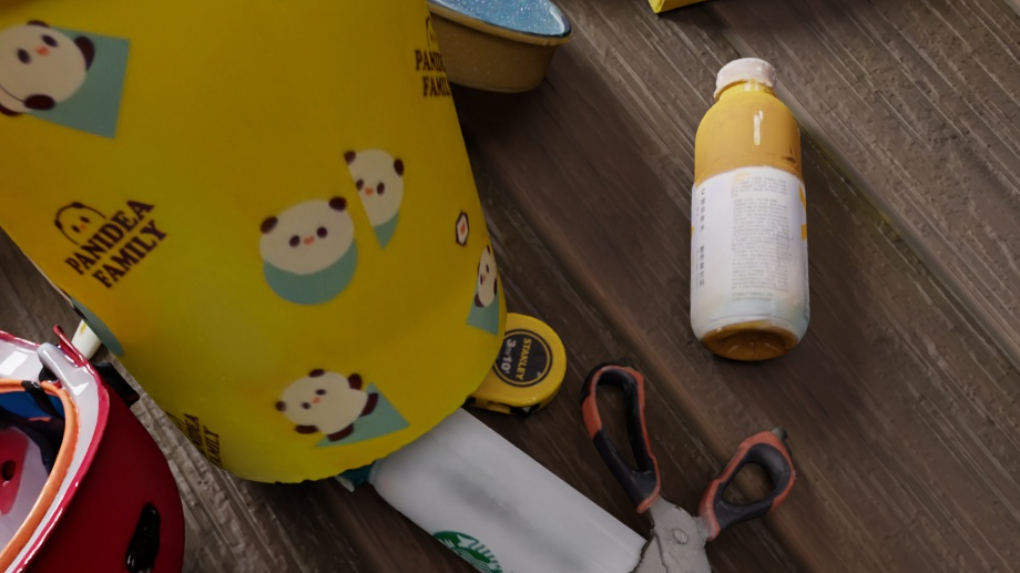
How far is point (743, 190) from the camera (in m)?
0.584
